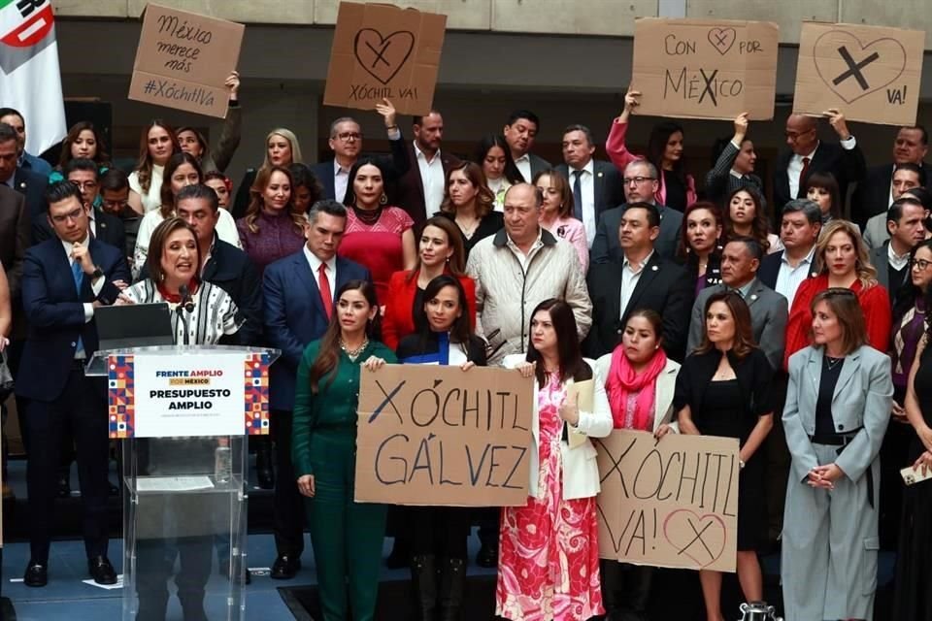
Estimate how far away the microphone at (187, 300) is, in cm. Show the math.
Opposite edges: (189, 285), (186, 311)
True size across the line of sight ≈ 12.2 cm
Size in the image = sqrt((189 - 186)^2 + (311 - 285)^2) = 26 px
Focal length ≈ 1520 px
Distance from the camera = focal length * true size / size in the image = 1520 * 12.2 / 26 = 713.2 cm
